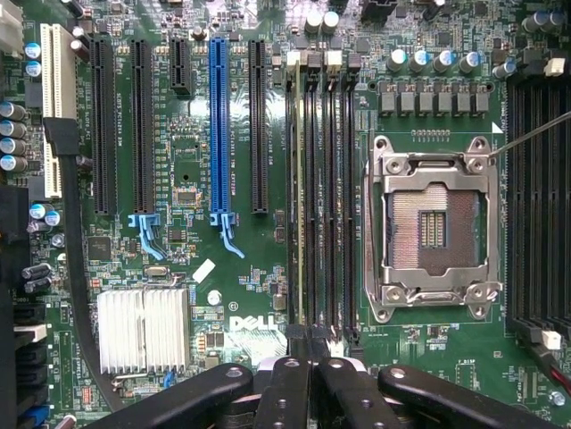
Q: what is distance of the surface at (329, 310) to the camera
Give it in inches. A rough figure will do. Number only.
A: 8
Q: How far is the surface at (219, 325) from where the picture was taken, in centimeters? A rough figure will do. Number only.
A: 19
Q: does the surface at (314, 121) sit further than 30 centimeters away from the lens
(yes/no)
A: No
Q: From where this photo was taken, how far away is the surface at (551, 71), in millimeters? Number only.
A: 178
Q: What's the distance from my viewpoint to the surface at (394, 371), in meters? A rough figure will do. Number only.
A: 0.10
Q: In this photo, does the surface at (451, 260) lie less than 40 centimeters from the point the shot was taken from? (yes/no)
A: Yes
